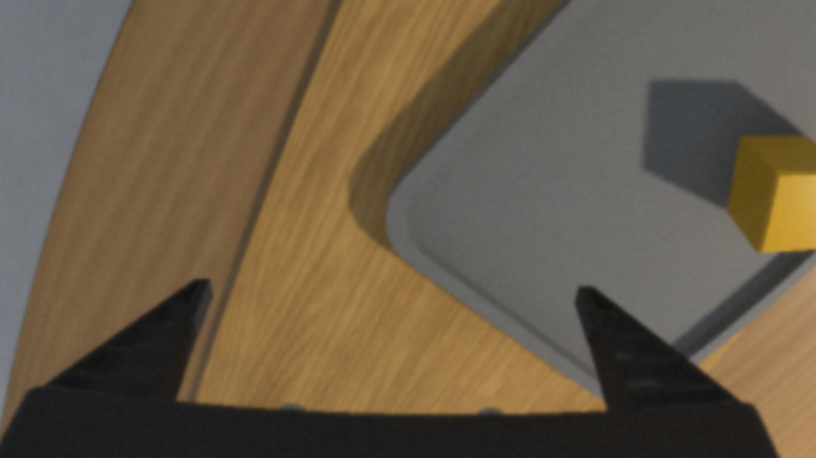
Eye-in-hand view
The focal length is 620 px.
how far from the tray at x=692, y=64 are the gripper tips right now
Roughly 14.4 centimeters.
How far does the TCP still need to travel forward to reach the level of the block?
Close to 4.8 centimeters.
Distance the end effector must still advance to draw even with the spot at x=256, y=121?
About 9.7 centimeters.
